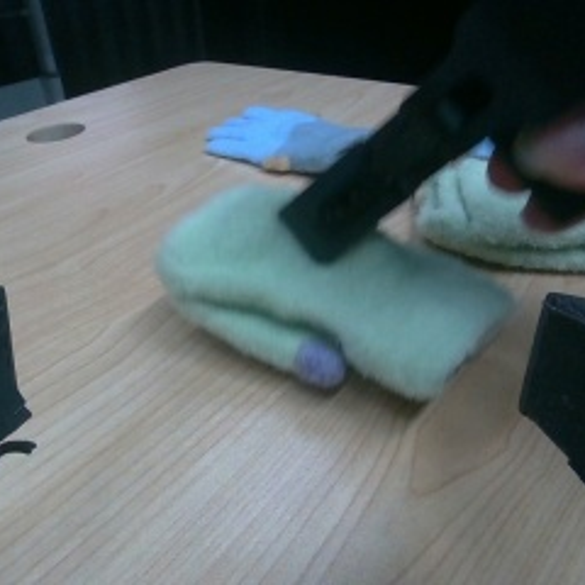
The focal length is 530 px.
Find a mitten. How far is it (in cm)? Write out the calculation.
Position in the image: (386, 313)
Opposite edges: (169, 233), (466, 355)
Size in pixels = sqrt((466 - 169)^2 + (355 - 233)^2) = 321 px
Actual size ≈ 10.6 cm
Distance from the camera = focal length * actual size / size in pixels = 530 * 10.6 / 321 = 17.5 cm
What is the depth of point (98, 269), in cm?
25.6
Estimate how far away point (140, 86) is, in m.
0.550
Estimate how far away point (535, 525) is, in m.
0.134
